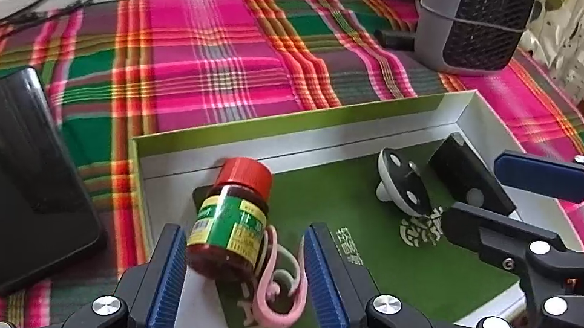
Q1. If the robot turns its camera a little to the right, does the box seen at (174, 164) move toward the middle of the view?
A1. no

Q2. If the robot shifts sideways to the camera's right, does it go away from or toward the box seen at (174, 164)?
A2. away from

